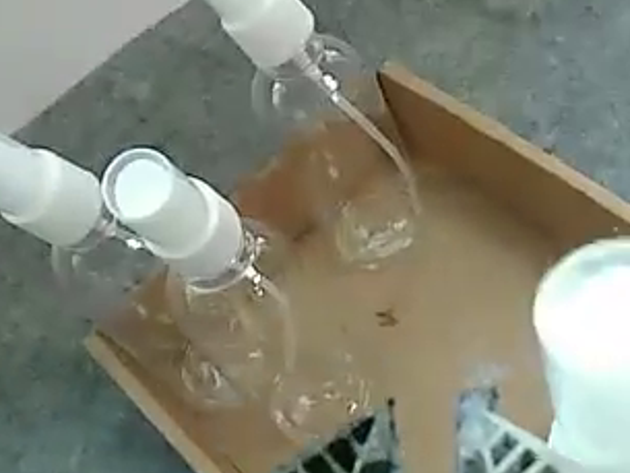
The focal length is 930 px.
Which is farther out, point x=546, y=228 or point x=116, y=201?

Point x=546, y=228

Could you tell me how far apart point x=98, y=366 and point x=620, y=52 really are? No need to be exact.

25cm

Need depth of point x=478, y=60 from the camera. No need to be exact.

40cm

Can you tell me which is farther away, point x=478, y=376 or point x=98, y=366?

Point x=98, y=366

What's the distance from my viewpoint to point x=620, y=52? No need to be exact.

38cm

